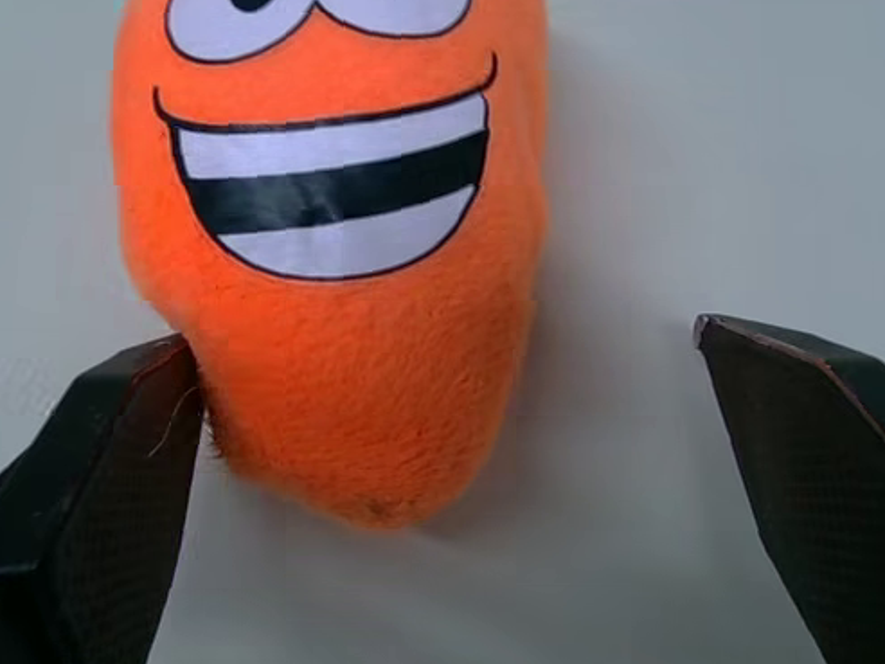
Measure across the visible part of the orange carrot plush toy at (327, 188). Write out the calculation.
Actual size ≈ 5.8 cm
Edge pixels: (119, 188), (542, 188)
Apparent size = 542 - 119 = 423 px
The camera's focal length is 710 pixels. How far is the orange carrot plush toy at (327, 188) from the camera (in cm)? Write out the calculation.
Distance = focal length * actual size / apparent size = 710 * 5.8 / 423 = 9.7 cm
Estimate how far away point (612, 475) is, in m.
0.10
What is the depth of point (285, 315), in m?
0.09
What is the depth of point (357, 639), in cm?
9.8
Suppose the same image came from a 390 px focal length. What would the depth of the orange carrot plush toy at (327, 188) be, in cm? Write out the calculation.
Distance = focal length * actual size / apparent size = 390 * 5.8 / 423 = 5.3 cm
